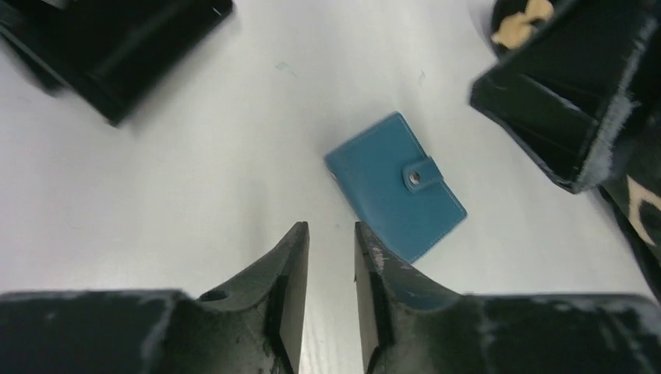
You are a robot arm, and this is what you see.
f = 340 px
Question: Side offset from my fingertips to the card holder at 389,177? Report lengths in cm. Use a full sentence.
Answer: The TCP must translate sideways to align with the card holder at 389,177, by 4.4 centimetres right.

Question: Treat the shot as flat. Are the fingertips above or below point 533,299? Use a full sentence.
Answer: The fingertips appear above point 533,299 in the shot.

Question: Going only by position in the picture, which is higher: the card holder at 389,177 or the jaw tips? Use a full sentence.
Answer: In the picture, the card holder at 389,177 appears higher than the jaw tips.

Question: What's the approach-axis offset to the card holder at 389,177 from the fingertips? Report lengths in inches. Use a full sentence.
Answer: The gripper's remaining advance to be level with the card holder at 389,177 is 3.6 inches.

